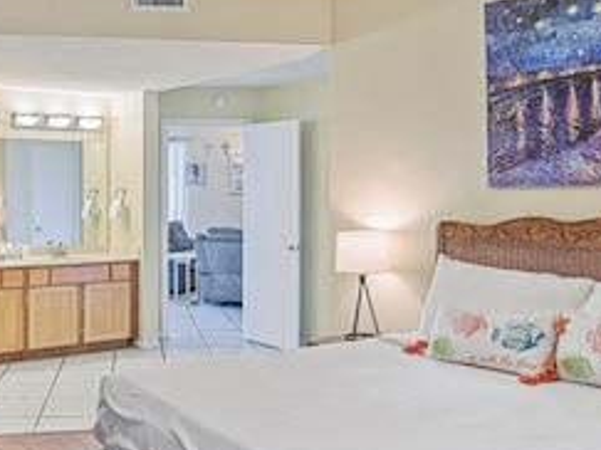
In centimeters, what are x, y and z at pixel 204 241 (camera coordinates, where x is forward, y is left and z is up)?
(948, 120, -20)

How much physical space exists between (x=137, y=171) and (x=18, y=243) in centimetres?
119

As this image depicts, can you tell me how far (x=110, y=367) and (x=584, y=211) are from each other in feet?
12.1

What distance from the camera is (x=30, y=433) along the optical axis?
14.2ft

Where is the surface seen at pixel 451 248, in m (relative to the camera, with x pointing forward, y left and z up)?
(4.25, -0.74, -0.12)

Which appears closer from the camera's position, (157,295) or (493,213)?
(493,213)

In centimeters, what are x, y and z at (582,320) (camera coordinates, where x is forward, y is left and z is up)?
(316, -101, -35)

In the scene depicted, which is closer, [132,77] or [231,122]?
[132,77]

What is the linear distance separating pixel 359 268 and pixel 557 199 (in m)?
1.09

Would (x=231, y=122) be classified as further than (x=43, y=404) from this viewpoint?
Yes

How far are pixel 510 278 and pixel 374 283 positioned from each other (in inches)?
48.8

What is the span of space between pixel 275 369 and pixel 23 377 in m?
3.23

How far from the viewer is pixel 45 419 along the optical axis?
4.62 metres

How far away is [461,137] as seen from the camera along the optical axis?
4273 millimetres

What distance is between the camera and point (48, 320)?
6.16 meters

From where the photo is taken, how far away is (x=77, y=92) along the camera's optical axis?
662 cm

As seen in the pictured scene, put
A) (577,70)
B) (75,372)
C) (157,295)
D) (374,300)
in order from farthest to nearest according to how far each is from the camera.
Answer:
(157,295) → (75,372) → (374,300) → (577,70)

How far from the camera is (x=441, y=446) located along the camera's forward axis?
2.24m

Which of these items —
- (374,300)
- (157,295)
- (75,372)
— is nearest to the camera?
(374,300)

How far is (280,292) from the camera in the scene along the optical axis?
6858 millimetres

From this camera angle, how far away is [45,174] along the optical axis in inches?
260

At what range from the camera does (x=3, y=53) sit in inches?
184

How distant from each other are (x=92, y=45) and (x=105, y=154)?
2479mm
